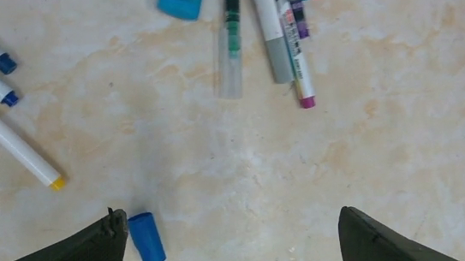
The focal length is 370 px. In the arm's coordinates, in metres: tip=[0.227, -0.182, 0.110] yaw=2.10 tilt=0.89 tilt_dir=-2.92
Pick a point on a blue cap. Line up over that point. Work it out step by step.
Blue cap: pixel (142, 226)
Where the gripper would land: (181, 192)
Error right in the image ≈ -0.027 m
Error up in the image ≈ -0.018 m
Image right, in the arm's axes = (cos(yaw), sin(yaw)) = (cos(2.10), sin(2.10)) = (-0.505, 0.863)
Image up, in the arm's axes = (-sin(yaw), cos(yaw)) = (-0.863, -0.505)
Move = error right * image right + error up * image up = -0.027 * (-0.505, 0.863) + (-0.018) * (-0.863, -0.505) = (0.029, -0.014) m
New position = tip + move = (0.227, -0.182) + (0.029, -0.014) = (0.256, -0.196) m
Length of the move = sqrt(0.029^2 + (-0.014)^2) = 0.032 m
Lined up before moving (within 0.02 m)? 0.032 >= 0.02, so no
